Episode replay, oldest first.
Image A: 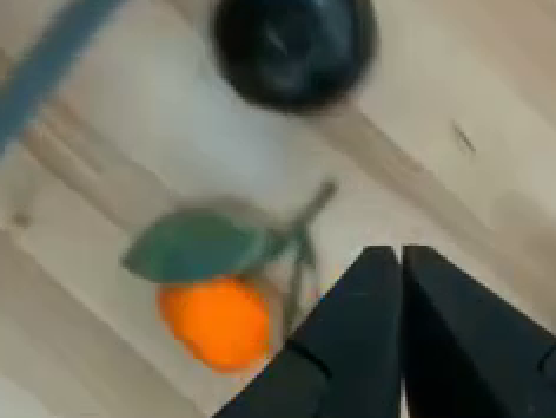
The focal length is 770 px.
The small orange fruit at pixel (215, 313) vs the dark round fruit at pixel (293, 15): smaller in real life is the small orange fruit.
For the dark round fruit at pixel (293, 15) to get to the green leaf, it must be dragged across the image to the left.
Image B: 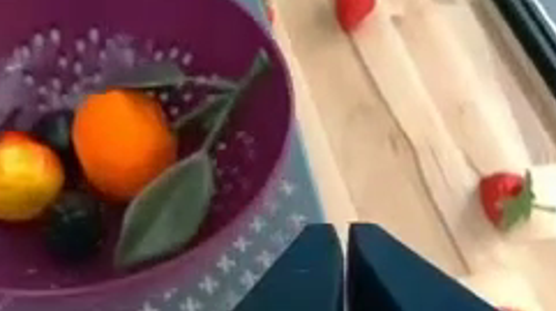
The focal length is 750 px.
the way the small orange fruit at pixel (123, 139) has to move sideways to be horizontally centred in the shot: right.
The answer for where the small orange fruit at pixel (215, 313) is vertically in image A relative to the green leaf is down.
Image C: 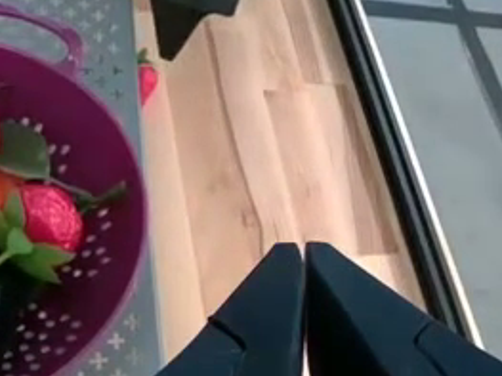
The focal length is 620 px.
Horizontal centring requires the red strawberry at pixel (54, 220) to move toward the right.
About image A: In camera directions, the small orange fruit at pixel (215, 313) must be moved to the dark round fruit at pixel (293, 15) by 2.8 cm right, 9.9 cm up and 2.2 cm back.
